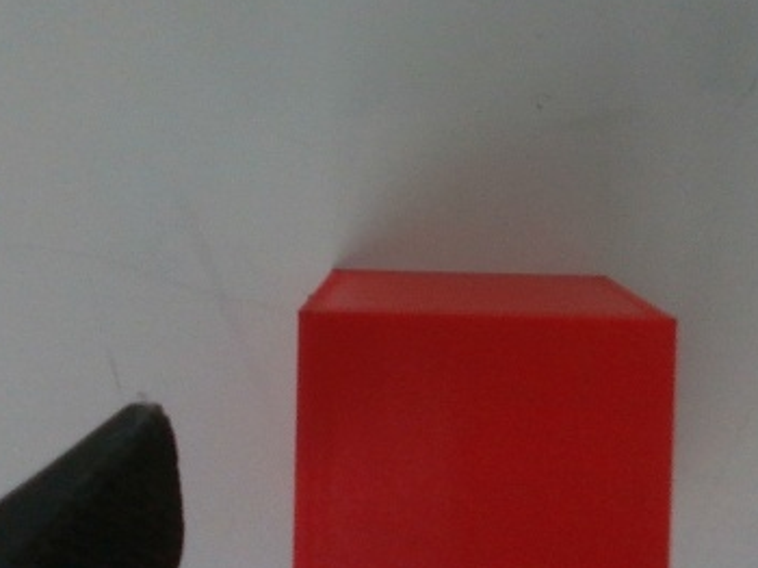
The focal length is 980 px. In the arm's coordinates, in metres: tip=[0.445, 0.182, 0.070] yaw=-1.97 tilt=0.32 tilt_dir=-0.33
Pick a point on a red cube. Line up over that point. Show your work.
Red cube: pixel (488, 378)
Spot straight below the gripper: (474, 455)
Error right in the image ≈ 0.002 m
Error up in the image ≈ 0.011 m
Image right, in the arm's axes = (cos(yaw), sin(yaw)) = (cos(-1.97), sin(-1.97)) = (-0.389, -0.921)
Image up, in the arm's axes = (-sin(yaw), cos(yaw)) = (0.921, -0.389)
Move = error right × image right + error up × image up = 0.002 × (-0.389, -0.921) + 0.011 × (0.921, -0.389) = (0.009, -0.006) m
New position = tip + move = (0.445, 0.182) + (0.009, -0.006) = (0.454, 0.176) m
Length of the move = √(0.009² + (-0.006)²) = 0.011 m
Lined up before the move (within 0.02 m)? 0.011 < 0.02, so yes
